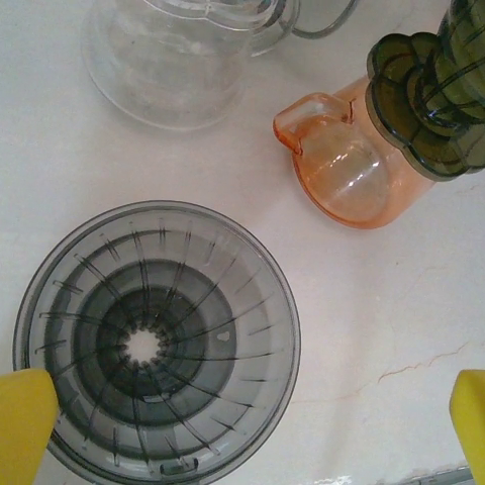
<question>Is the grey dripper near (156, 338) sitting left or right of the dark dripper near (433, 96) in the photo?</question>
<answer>left</answer>
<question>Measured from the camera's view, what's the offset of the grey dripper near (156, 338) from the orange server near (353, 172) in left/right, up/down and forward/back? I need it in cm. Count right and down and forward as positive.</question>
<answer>-12.1, +10.1, -4.0</answer>
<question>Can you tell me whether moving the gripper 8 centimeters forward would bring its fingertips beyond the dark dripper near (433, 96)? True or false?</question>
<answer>false</answer>
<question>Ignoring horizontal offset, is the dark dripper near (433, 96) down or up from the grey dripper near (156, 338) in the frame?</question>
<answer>up</answer>
